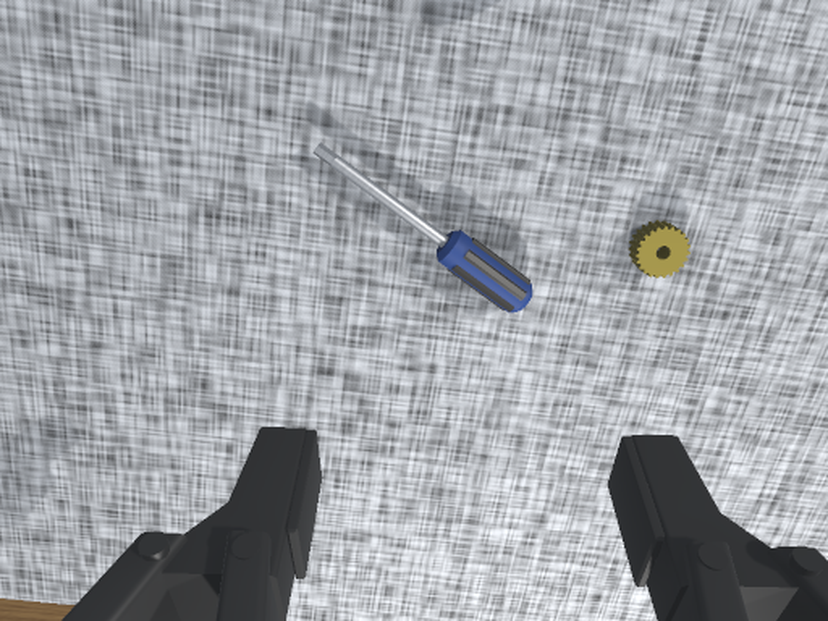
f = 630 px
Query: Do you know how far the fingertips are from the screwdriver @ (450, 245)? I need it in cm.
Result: Roughly 18.8 centimeters.
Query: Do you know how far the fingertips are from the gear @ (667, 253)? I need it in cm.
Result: Roughly 23.1 centimeters.
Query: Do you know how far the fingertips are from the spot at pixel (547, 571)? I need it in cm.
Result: Roughly 32.4 centimeters.
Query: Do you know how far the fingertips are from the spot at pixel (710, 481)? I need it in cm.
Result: Roughly 31.6 centimeters.
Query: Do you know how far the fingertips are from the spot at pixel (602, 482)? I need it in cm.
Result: Roughly 28.6 centimeters.
